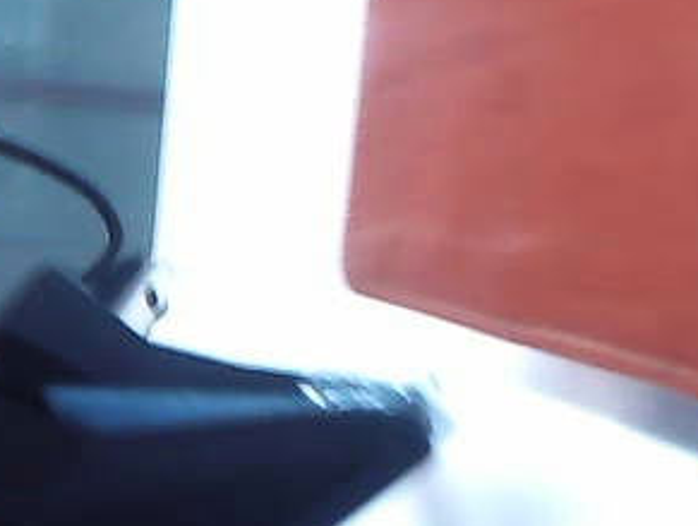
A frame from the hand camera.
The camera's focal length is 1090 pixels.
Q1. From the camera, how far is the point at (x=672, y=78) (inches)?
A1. 4.7 in

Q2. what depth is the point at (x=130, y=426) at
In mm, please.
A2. 186 mm

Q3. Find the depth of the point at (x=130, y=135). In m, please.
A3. 2.277 m

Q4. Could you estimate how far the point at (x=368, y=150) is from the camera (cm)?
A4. 19.4 cm

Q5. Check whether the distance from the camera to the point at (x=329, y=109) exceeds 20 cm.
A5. Yes

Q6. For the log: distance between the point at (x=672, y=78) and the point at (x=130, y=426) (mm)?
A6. 109 mm

